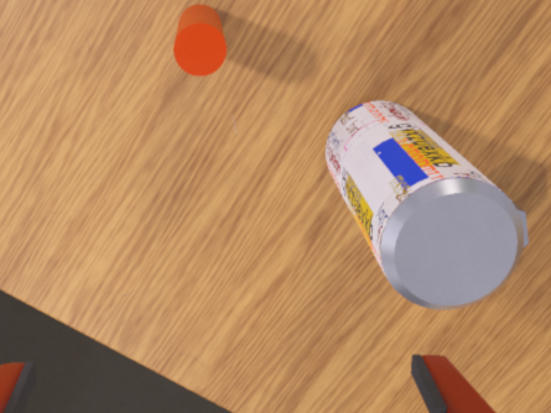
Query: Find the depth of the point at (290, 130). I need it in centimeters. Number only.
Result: 39.5
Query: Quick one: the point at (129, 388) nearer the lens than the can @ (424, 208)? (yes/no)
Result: no
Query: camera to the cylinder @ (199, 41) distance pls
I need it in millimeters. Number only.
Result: 298
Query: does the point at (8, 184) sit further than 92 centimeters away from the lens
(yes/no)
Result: no
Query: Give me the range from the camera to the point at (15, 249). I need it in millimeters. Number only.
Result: 404
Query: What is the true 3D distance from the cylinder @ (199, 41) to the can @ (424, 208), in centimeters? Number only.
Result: 11.0
